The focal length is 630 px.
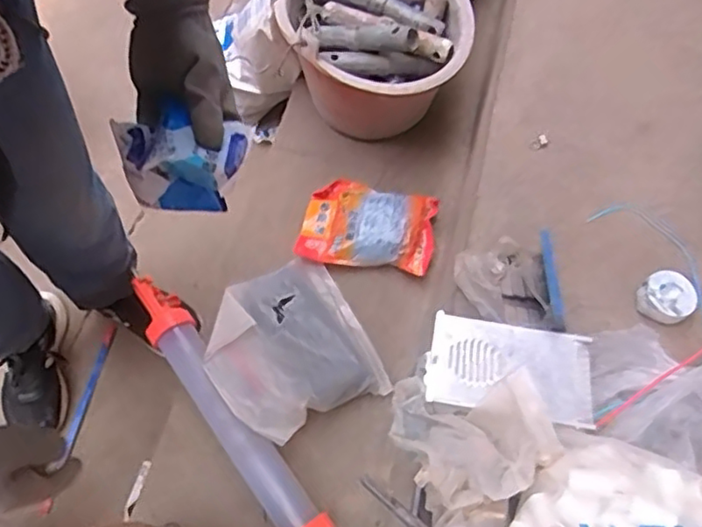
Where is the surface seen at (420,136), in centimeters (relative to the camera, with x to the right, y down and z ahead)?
(12.5, -22.9, 113.8)

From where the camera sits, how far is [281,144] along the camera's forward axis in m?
1.121

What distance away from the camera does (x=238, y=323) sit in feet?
2.894

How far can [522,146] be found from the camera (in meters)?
0.835

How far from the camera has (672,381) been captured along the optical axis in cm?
63.3

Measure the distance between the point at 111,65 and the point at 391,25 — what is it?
2.139 feet

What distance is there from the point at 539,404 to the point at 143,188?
407 mm

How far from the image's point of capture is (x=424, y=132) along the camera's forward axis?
1137 millimetres

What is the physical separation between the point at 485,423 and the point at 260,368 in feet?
1.117

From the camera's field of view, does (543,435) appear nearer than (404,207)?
Yes

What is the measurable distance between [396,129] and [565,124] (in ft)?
1.228

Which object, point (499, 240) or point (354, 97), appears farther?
point (354, 97)

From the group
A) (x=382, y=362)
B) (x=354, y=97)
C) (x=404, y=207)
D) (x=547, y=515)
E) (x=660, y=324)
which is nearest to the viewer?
(x=547, y=515)

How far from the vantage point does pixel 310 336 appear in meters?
0.894

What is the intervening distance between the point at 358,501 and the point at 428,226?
419 mm

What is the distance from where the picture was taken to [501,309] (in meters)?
0.713

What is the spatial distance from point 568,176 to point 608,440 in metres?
0.349

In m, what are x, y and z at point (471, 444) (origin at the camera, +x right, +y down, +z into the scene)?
(0.119, 0.179, 0.625)

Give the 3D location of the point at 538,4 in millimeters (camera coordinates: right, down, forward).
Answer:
(294, -405, 990)

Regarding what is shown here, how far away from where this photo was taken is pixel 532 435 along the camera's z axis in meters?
0.586

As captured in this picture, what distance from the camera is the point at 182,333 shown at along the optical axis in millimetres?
889

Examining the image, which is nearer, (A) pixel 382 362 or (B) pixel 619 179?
(B) pixel 619 179

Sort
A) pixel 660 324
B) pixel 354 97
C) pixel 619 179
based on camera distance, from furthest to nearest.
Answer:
pixel 354 97 > pixel 619 179 > pixel 660 324
